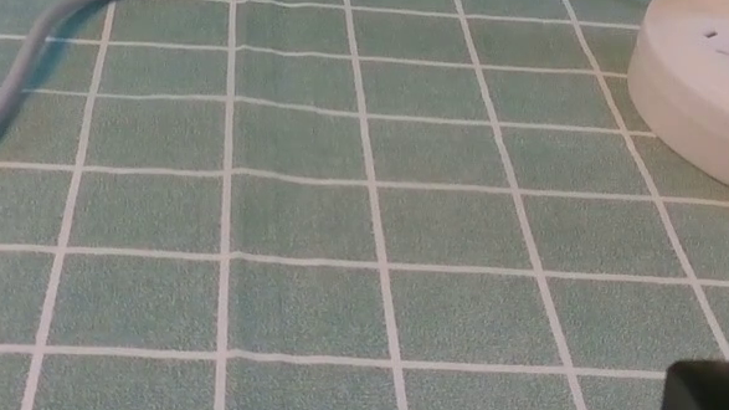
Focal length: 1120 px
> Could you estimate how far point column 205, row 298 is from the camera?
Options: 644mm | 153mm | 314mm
314mm
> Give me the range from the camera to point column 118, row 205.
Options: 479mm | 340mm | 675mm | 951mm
340mm
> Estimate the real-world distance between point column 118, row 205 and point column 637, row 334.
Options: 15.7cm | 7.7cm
15.7cm
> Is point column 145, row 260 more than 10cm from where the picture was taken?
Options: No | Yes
Yes
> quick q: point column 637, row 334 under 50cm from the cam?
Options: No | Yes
Yes
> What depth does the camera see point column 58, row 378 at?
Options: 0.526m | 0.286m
0.286m
